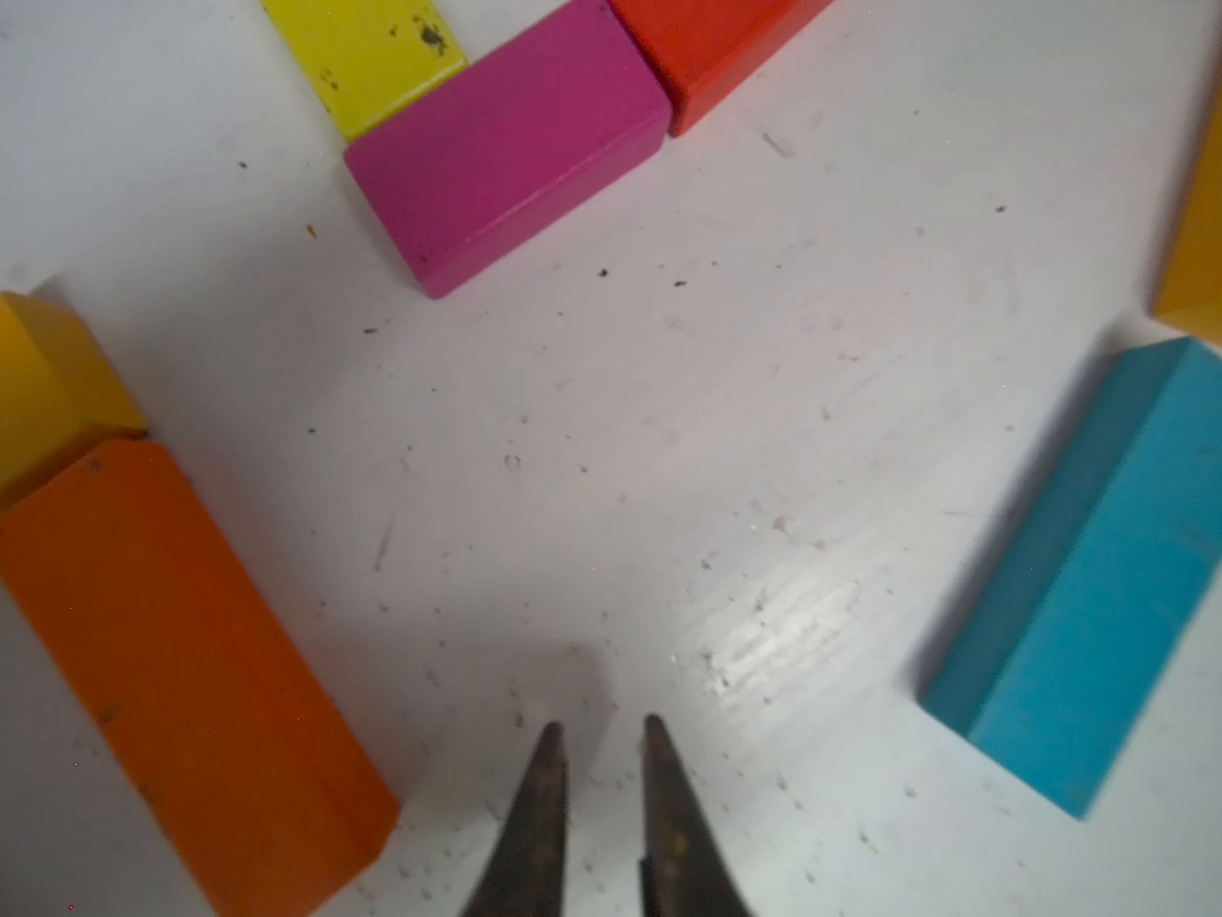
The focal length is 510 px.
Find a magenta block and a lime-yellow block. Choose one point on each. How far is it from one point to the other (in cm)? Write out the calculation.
Magenta block: at (476, 166), depth ≈ 9.9 cm
Lime-yellow block: at (375, 52), depth ≈ 10.1 cm
Offset in the image plane ≈ 3.0 cm
Depth offset = 10.1 - 9.9 = 0.2 cm
Total distance = √(offset in the image plane² + depth offset²) = √(3.0² + 0.2²) = 3.0 cm
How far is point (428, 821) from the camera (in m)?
0.109
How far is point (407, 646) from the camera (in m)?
0.109
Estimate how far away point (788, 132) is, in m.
0.117
